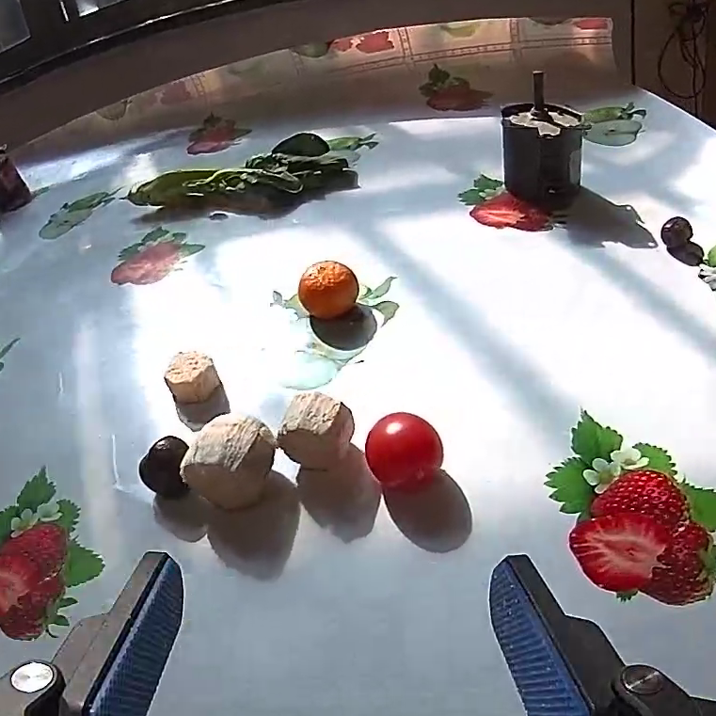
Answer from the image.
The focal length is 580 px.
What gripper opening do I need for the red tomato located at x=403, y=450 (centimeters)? Approximately 2.9 centimeters
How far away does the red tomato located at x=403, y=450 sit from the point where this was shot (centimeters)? Approximately 21.5 centimeters
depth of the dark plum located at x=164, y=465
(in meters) Approximately 0.235 meters
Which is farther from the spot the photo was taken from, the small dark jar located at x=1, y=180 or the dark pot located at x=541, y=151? The small dark jar
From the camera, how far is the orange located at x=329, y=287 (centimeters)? Approximately 30.0 centimeters
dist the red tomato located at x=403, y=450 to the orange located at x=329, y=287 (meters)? Approximately 0.120 meters
